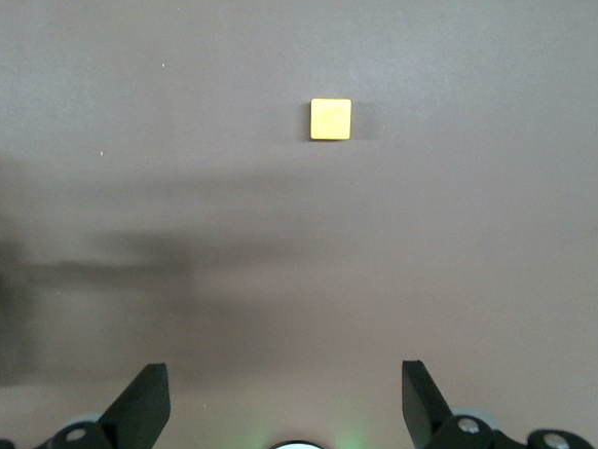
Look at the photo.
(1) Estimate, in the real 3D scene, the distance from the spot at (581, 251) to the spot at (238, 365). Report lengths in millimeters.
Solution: Estimated: 566mm.
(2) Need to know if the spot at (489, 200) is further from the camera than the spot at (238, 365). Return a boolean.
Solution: false
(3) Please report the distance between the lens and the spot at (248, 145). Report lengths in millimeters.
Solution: Around 568mm.
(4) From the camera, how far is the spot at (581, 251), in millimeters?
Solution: Looks like 583mm.
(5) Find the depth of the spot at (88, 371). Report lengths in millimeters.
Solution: About 678mm.
